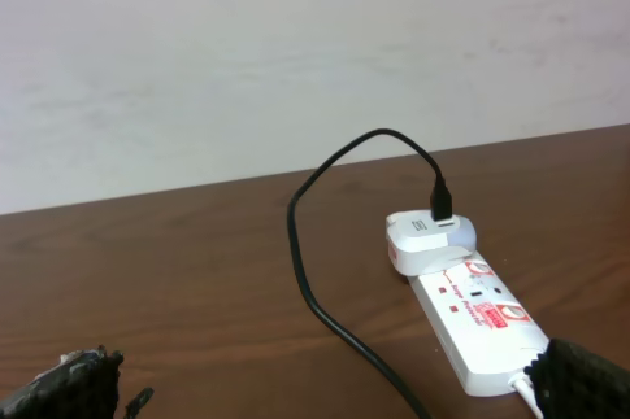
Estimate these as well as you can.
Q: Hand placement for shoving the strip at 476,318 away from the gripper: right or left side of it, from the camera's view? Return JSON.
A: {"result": "left"}
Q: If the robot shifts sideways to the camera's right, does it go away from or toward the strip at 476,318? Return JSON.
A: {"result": "toward"}
